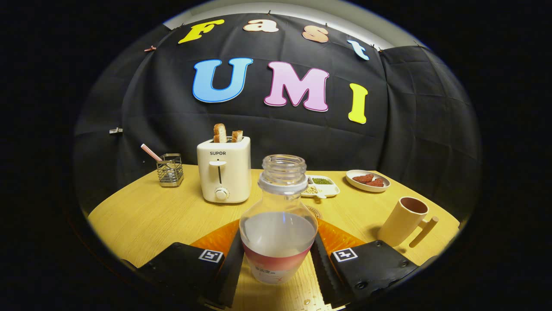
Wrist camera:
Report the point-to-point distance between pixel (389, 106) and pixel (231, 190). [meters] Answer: That's roughly 1.254 m.
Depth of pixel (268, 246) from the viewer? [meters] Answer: 0.080 m or so.
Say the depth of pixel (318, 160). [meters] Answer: Somewhere near 0.764 m.
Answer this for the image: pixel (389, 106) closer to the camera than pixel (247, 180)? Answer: no
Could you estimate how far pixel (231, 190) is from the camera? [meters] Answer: About 0.315 m from the camera.
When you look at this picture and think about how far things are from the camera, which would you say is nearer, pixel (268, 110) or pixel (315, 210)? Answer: pixel (315, 210)
